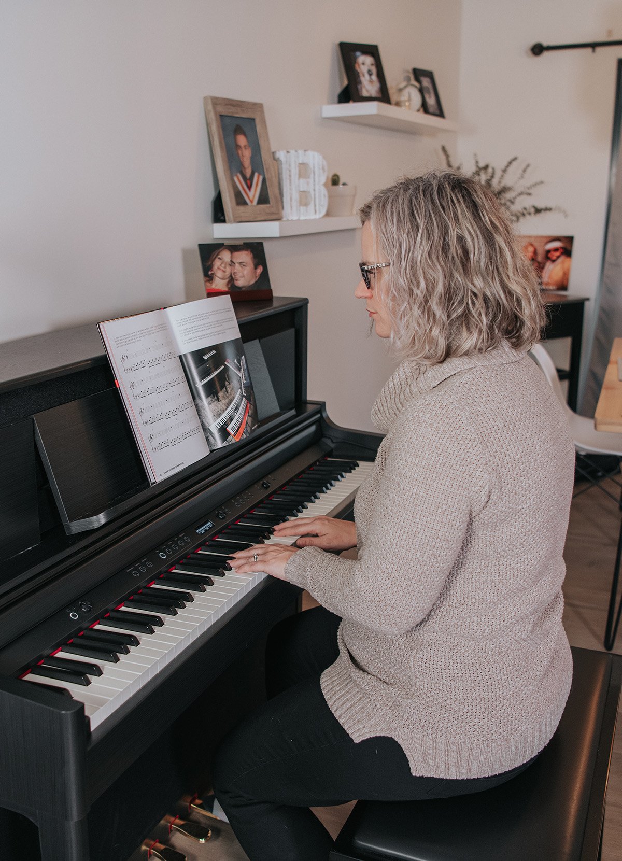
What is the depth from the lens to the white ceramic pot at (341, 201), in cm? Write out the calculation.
Opposite edges: (341, 185), (341, 217)
True size parallel to the image plane ≈ 11.1 cm
Apparent size = 217 - 185 = 32 px
Focal length ≈ 770 px
Distance from the camera = focal length * true size / apparent size = 770 * 11.1 / 32 = 267.1 cm
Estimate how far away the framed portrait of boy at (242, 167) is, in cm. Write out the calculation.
Opposite edges: (232, 99), (256, 221)
True size parallel to the image plane ≈ 36.1 cm
Apparent size = sqrt((256 - 232)^2 + (221 - 99)^2) = 124 px
Distance from the camera = focal length * true size / apparent size = 770 * 36.1 / 124 = 224.2 cm
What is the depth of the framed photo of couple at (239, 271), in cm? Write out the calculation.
Opposite edges: (203, 271), (268, 271)
True size parallel to the image plane ≈ 17.6 cm
Apparent size = 268 - 203 = 65 px
Distance from the camera = focal length * true size / apparent size = 770 * 17.6 / 65 = 208.5 cm
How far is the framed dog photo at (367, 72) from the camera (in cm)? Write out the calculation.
Opposite edges: (340, 42), (390, 103)
True size parallel to the image plane ≈ 30.0 cm
Apparent size = sqrt((390 - 340)^2 + (103 - 42)^2) = 79 px
Distance from the camera = focal length * true size / apparent size = 770 * 30.0 / 79 = 292.4 cm
